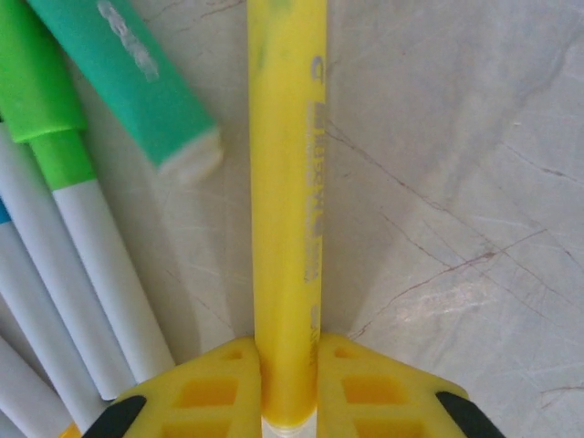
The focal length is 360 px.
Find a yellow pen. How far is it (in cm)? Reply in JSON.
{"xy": [286, 27], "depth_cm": 6.4}
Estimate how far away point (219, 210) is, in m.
0.08
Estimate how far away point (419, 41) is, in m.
0.07
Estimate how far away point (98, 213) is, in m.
0.08
